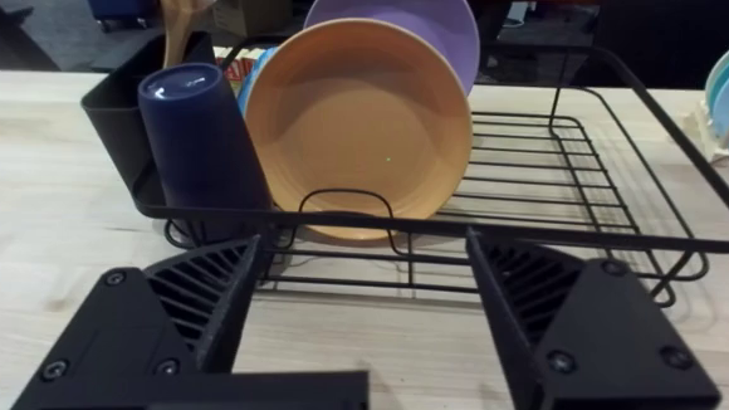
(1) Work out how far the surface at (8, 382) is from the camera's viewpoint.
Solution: The surface at (8, 382) sits about 11.9in away.
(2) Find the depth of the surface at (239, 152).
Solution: Close to 11.9in.
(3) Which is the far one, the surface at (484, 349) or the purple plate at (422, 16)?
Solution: I think the purple plate at (422, 16).
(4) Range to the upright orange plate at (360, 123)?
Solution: 14.4in or so.
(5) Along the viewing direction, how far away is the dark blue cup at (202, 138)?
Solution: Approximately 10.9in.
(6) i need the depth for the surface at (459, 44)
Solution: The camera is 17.3in from the surface at (459, 44).
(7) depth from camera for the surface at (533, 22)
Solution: Roughly 130.2in from the viewpoint.
